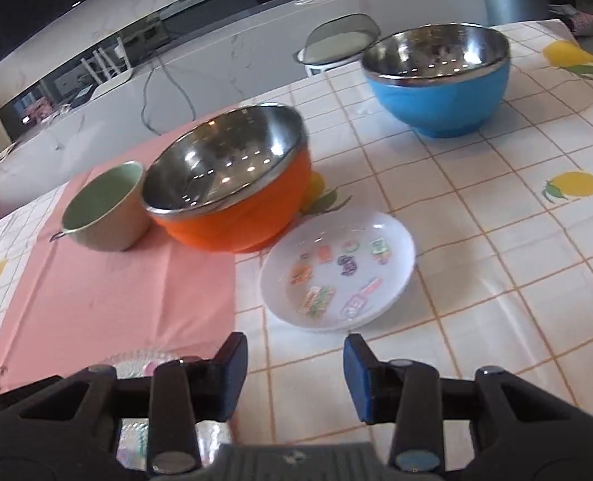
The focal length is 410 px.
Operator: distance camera the small white plate at pixel (337, 278)
Robot: 249 millimeters.
Operator: Please give distance of the small white plate at pixel (337, 278) from the point at (244, 22).
Robot: 1434 millimeters.
Operator: How far off is the point at (444, 133) from whoever took this picture?
Robot: 307 millimeters.
Operator: I'd like the distance from the camera to the point at (388, 203).
Robot: 288 millimeters.
Operator: distance from the point at (250, 413) to the point at (331, 40)?
Robot: 1179 millimeters.
